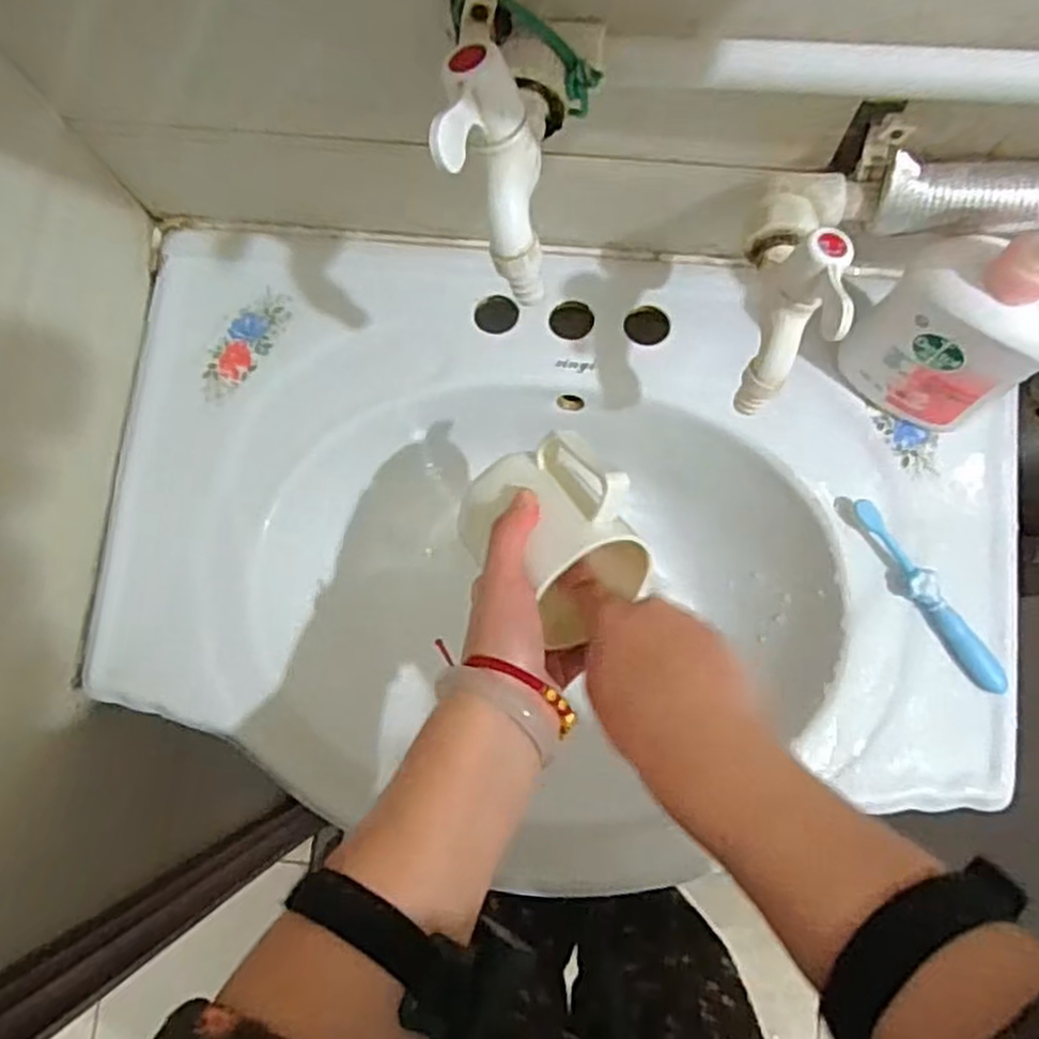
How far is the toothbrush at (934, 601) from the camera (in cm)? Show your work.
Edges: (854, 501), (1001, 695)
True size across the line of sight ≈ 15.4 cm
Size in the image = √((1001 − 854)² + (695 − 501)²) = 243 px
Focal length ≈ 790 px
Distance from the camera = focal length × true size ÷ size in the image = 790 × 15.4 ÷ 243 = 50.1 cm
